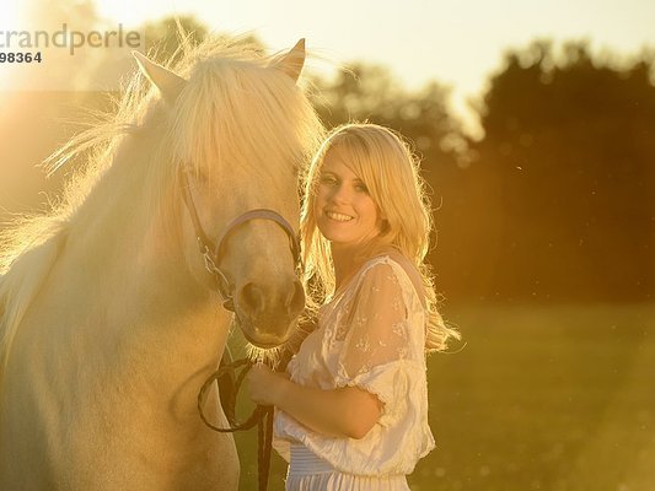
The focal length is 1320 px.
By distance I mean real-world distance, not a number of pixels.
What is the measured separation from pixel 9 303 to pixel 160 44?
1.30 meters

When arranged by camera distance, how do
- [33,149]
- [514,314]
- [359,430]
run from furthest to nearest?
1. [514,314]
2. [33,149]
3. [359,430]

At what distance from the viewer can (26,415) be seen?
4481mm

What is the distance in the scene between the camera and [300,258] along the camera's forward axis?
4113mm

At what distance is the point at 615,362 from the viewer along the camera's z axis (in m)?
23.7

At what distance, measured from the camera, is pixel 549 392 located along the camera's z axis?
61.7 feet

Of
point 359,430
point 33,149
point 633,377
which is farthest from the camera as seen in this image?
point 633,377

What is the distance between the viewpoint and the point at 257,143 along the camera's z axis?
4.04 metres

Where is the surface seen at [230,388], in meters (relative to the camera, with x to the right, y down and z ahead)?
(-0.34, 0.50, 4.63)

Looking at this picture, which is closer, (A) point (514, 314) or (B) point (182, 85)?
(B) point (182, 85)

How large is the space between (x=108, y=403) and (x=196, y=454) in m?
0.34

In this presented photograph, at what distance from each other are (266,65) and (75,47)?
46.9ft

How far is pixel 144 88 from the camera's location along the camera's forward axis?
15.4 feet

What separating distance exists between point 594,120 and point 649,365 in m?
20.9

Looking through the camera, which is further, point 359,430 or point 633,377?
point 633,377

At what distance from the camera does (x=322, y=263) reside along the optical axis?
15.9 ft

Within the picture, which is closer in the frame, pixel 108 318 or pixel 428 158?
pixel 108 318

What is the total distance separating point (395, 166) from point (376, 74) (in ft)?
159

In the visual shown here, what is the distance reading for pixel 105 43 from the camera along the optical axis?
10.3 metres

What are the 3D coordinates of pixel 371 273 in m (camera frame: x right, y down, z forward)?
(0.14, 0.09, 4.30)

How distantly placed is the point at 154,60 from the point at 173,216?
25.2 inches

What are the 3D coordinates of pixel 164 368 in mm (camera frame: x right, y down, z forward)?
(-527, 398, 4262)

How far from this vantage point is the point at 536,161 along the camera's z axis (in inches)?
1662
